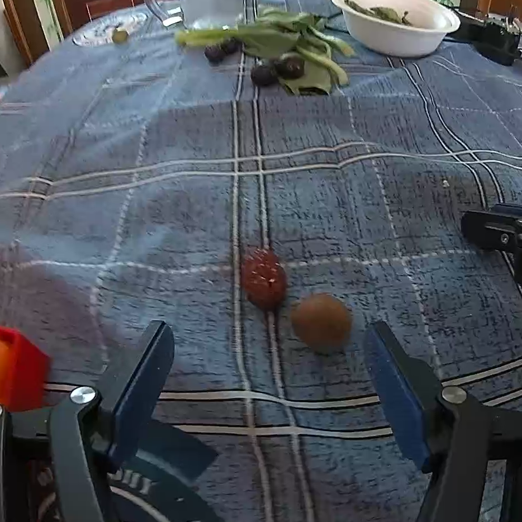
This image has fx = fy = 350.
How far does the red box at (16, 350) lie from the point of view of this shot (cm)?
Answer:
11.3 cm
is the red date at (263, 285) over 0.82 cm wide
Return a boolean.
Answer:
true
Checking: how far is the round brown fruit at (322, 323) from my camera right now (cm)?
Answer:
13.0 cm
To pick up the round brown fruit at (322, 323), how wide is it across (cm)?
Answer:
2.5 cm
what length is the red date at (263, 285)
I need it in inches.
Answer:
1.1 in
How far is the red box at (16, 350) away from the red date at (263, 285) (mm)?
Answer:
115 mm
